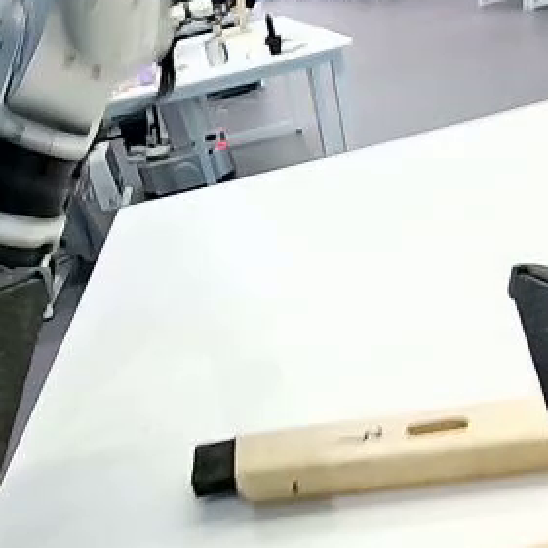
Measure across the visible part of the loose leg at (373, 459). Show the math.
Physical span ≈ 3.4 cm
Opposite edges: (368, 420), (377, 489)
Apparent span = sqrt((377 - 368)^2 + (489 - 420)^2) = 70 px
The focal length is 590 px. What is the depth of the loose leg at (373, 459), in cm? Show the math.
Depth = focal length * physical span / apparent span = 590 * 3.4 / 70 = 28.7 cm
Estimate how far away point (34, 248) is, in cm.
32.7
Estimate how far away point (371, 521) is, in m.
0.285
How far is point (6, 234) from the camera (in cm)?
31.5
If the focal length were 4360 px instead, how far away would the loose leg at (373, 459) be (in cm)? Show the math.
Depth = focal length * physical span / apparent span = 4360 * 3.4 / 70 = 211.8 cm
